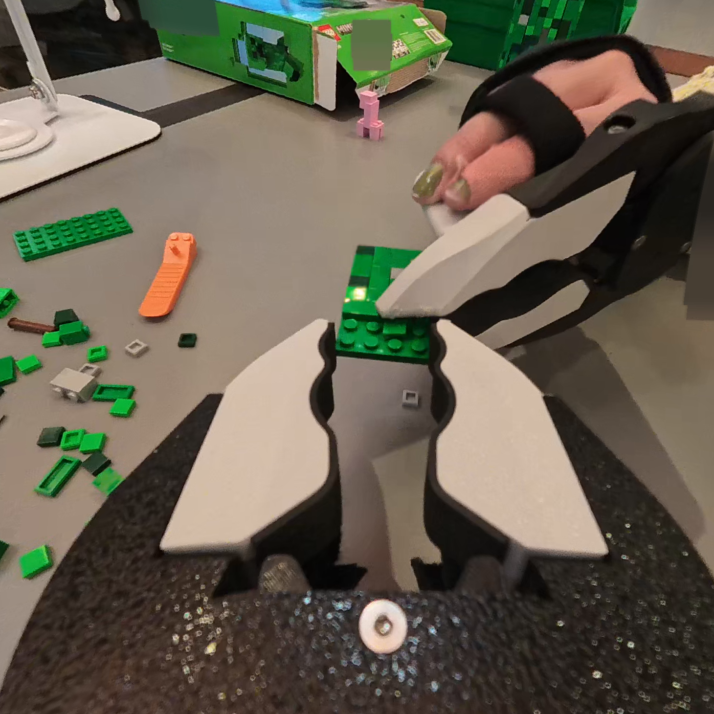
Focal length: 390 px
### Give the depth of the spot at (355,130) relative to the camera. Answer in cm.
42.5 centimeters.

### Give the depth of the spot at (584,69) relative to the camera. Answer in cm.
14.7 centimeters.

### Give the depth of the spot at (35,555) relative to the camera. Answer in cm.
14.9 centimeters.

